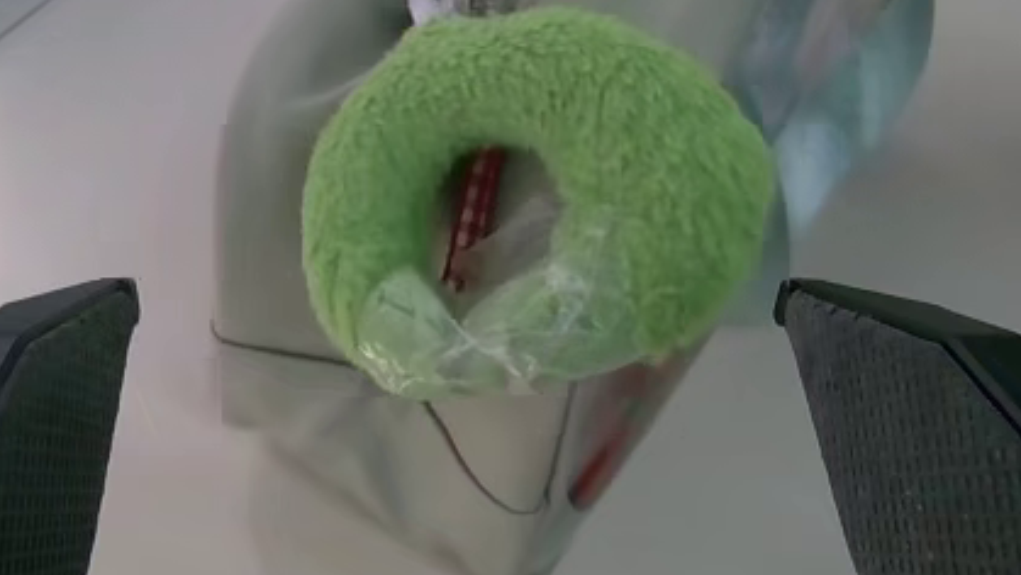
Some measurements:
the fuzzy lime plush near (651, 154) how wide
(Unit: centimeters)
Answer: ~7.0 centimetres
